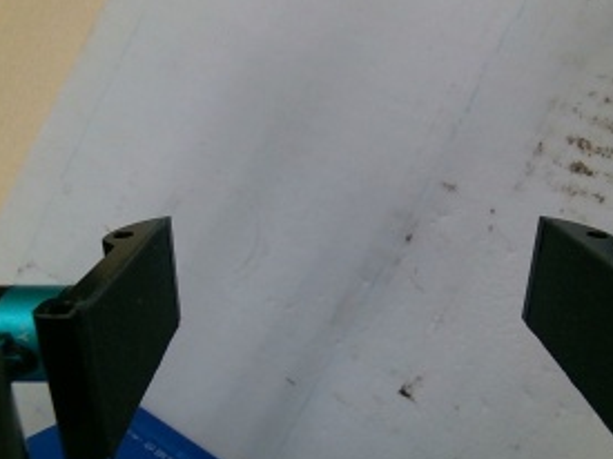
please estimate depth for pixel (215, 134)
Answer in inches. No need to be exact. Return JSON.
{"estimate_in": 10}
Work out how far pixel (502, 288) is from the camera's viewpoint. Answer in inches. No need to be exact. Return JSON.
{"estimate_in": 9}
Tell me the distance between pixel (502, 288) and pixel (219, 54). Answer in inches. No need to be exact. Return JSON.
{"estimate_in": 7}
